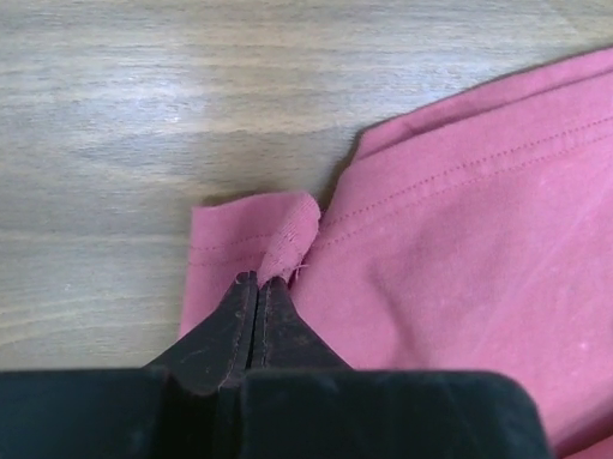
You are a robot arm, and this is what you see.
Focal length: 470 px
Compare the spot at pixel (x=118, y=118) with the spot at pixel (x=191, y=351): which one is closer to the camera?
the spot at pixel (x=191, y=351)
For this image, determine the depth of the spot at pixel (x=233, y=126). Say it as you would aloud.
fifteen centimetres
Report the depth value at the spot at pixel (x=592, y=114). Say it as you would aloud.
sixteen centimetres
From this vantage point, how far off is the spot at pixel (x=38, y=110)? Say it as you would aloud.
fourteen centimetres
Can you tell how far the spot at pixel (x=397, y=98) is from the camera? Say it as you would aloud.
sixteen centimetres
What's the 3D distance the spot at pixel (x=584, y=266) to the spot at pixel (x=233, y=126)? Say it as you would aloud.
fourteen centimetres
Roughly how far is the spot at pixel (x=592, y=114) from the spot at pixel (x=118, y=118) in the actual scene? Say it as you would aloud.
sixteen centimetres
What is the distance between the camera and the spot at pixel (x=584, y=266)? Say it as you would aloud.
eighteen centimetres
